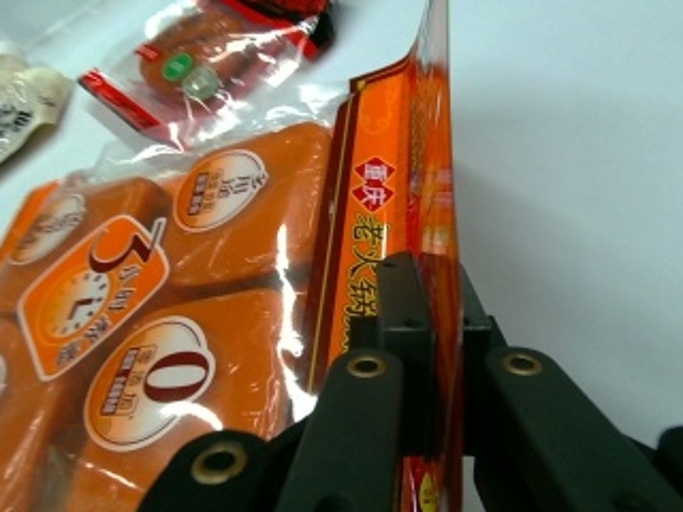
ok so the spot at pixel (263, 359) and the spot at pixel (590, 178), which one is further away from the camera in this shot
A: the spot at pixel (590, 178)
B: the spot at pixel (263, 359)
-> A
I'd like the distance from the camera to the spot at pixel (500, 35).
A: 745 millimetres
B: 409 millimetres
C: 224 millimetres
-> C
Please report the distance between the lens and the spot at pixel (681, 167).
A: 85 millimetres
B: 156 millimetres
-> B
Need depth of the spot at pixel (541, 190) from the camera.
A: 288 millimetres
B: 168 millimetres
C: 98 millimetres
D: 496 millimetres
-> B
